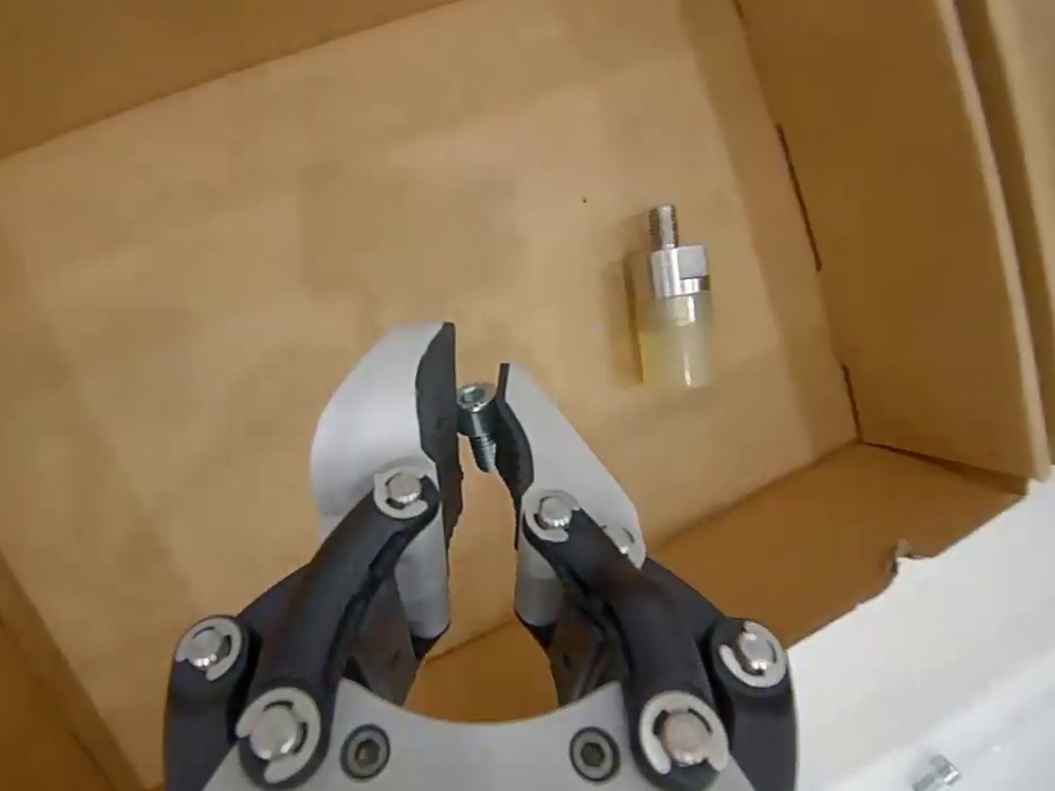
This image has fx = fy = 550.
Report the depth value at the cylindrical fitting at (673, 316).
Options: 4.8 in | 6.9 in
6.9 in
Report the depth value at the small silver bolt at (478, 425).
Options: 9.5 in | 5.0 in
5.0 in
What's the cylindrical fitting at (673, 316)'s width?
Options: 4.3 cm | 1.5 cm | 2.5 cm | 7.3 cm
2.5 cm
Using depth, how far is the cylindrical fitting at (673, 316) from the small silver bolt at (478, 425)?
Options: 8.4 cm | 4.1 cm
8.4 cm
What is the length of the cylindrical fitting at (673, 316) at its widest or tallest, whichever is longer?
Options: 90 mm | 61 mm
61 mm
